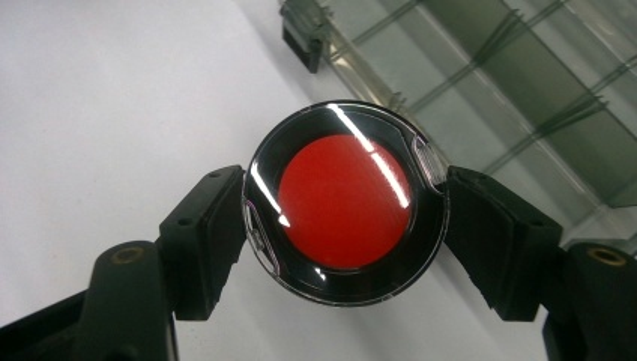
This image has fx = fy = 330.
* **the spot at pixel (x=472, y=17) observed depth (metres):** 0.153
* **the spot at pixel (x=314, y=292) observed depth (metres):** 0.087
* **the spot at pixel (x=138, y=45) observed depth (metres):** 0.182
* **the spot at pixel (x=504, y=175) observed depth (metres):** 0.162
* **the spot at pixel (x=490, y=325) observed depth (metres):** 0.153
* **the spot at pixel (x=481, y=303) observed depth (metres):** 0.154
